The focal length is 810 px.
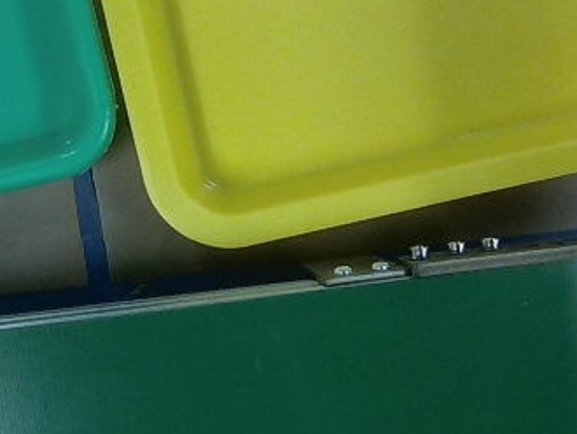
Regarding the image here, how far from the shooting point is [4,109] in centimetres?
35.4

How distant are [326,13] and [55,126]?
130mm

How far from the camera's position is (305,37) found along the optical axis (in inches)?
14.45

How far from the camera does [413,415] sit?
316 millimetres

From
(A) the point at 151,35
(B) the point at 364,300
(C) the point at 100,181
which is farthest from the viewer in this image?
(C) the point at 100,181

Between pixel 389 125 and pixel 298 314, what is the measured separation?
0.364 ft

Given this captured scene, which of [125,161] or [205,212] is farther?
[125,161]

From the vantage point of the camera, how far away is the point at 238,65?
1.196 feet

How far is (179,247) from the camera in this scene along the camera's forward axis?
36.8cm

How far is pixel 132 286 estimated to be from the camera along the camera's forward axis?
36.8 cm

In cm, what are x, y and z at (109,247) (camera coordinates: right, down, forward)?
(-8.1, 1.4, 36.5)

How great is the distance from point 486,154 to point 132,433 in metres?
0.188

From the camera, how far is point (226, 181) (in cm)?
36.5

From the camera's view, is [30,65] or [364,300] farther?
[30,65]

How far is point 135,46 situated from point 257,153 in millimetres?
73

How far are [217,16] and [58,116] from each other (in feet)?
0.271

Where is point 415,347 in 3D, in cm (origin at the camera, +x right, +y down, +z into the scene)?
(4.9, 5.0, 31.4)

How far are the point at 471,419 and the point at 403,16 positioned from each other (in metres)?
0.178

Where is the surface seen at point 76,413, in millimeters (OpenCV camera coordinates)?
(-80, 74, 302)

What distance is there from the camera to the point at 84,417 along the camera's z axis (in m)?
0.302

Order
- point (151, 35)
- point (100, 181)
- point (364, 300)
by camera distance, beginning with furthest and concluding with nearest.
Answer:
point (100, 181)
point (151, 35)
point (364, 300)

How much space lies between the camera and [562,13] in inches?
14.88
